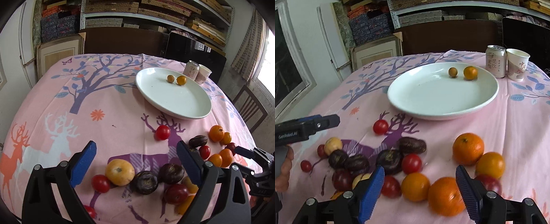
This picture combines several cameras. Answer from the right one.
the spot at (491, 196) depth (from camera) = 6.0 cm.
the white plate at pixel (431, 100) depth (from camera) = 30.5 cm.
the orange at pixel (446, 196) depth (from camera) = 11.6 cm.
